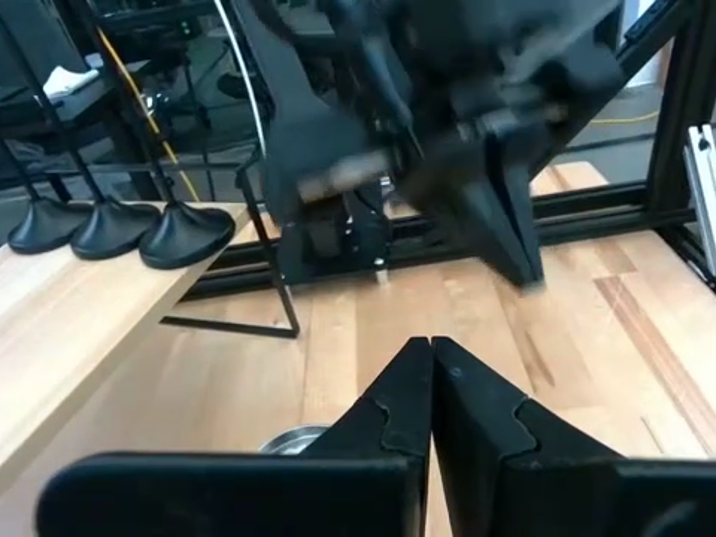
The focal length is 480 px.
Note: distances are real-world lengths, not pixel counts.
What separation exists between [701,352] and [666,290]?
0.078 meters

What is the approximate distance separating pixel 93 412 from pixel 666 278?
543 mm

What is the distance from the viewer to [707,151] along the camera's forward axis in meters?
0.432

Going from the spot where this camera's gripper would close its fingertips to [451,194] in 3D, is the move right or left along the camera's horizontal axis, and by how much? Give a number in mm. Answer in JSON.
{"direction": "right", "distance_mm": 27}

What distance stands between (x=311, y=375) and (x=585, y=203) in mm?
357

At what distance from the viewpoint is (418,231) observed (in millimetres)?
537

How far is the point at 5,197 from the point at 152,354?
3.503 metres

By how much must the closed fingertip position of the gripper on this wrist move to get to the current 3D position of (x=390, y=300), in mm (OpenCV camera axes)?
(17, 12, 380)

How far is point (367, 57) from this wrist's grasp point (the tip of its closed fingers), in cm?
16.4

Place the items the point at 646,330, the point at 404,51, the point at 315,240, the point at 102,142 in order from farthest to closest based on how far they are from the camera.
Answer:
the point at 102,142 > the point at 315,240 > the point at 646,330 > the point at 404,51

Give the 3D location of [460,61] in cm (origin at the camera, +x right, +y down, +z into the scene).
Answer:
(4.4, -8.8, 20.4)

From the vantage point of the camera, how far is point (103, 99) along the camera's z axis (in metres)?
1.776

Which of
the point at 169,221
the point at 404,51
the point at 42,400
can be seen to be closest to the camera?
the point at 404,51

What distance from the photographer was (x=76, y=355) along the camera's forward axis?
0.911 feet

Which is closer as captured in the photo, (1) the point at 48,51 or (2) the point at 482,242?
(2) the point at 482,242

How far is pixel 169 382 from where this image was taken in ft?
1.493

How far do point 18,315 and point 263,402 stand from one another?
0.615 ft

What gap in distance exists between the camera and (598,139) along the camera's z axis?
233.4 cm

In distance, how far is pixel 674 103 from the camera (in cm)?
42.5

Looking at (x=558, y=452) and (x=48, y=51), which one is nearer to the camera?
(x=558, y=452)

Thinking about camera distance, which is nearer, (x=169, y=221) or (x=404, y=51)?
(x=404, y=51)

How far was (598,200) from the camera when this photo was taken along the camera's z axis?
52.9 centimetres

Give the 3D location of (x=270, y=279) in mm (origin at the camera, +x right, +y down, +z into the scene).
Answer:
(-94, 12, 532)

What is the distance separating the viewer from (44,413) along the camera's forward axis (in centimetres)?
24.6

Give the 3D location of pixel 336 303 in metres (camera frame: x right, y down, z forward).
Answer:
(-0.021, 0.036, 0.500)

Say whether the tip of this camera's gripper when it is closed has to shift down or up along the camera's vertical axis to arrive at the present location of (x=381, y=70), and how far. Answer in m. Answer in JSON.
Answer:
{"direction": "up", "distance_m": 0.110}

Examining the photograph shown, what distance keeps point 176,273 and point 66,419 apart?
0.109 metres
